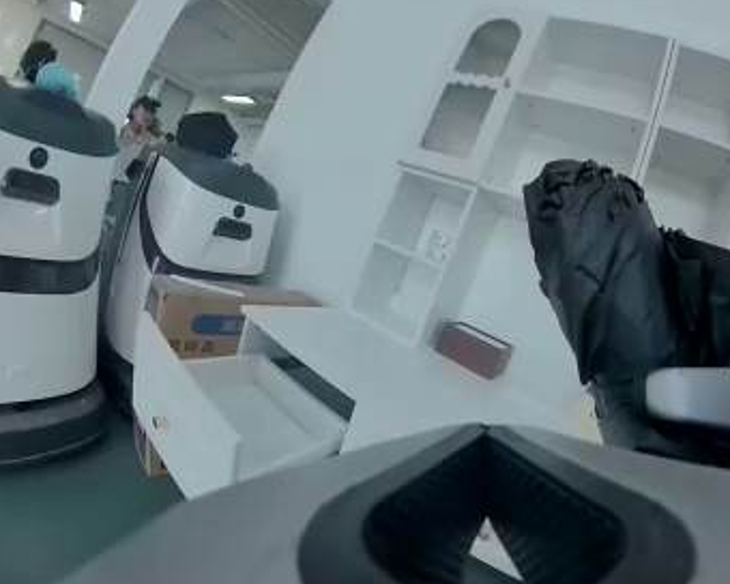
Determine whether the open drawer @ column 230, row 406 is positioned farther from the camera than the umbrella @ column 638, row 290. Write 1 for yes and 0 for no.
1

Now find how far the open drawer @ column 230, row 406 is from the surface at column 327, row 275.
around 31 inches

Given the surface at column 217, row 78 and the surface at column 458, row 325, return the one farther from the camera.
the surface at column 217, row 78

Who's farther from the camera here, the surface at column 475, row 275 or the surface at column 327, row 275?
the surface at column 327, row 275

